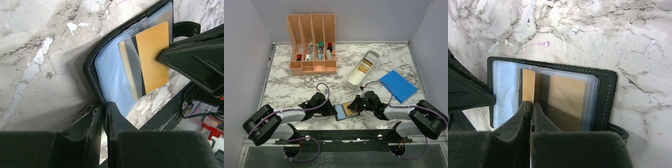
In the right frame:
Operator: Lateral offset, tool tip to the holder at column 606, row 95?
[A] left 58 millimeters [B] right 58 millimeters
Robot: [B]
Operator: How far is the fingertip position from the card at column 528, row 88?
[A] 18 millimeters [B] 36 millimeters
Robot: [A]
